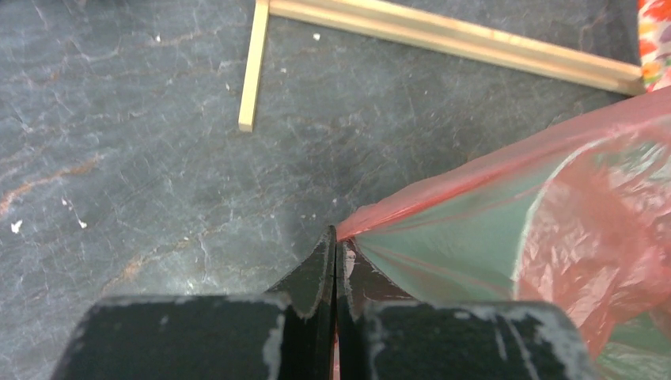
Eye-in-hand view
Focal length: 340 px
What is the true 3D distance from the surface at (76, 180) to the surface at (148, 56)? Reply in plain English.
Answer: The straight-line distance between the surface at (76, 180) and the surface at (148, 56) is 13.2 centimeters.
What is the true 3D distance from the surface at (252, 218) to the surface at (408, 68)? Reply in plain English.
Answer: The straight-line distance between the surface at (252, 218) and the surface at (408, 68) is 24.1 centimeters.
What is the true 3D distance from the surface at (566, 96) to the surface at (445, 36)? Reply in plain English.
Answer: The straight-line distance between the surface at (566, 96) and the surface at (445, 36) is 19.3 centimeters.
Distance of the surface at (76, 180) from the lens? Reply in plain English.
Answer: The surface at (76, 180) is at a depth of 29.7 centimeters.
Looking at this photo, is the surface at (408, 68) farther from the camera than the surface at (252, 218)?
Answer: Yep.
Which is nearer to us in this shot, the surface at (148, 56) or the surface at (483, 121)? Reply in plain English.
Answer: In the comparison between the surface at (148, 56) and the surface at (483, 121), the closer to the camera is the surface at (148, 56).
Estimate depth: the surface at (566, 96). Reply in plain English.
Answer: The image puts the surface at (566, 96) at a depth of 43.8 centimeters.
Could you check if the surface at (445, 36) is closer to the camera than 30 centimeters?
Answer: Nope.
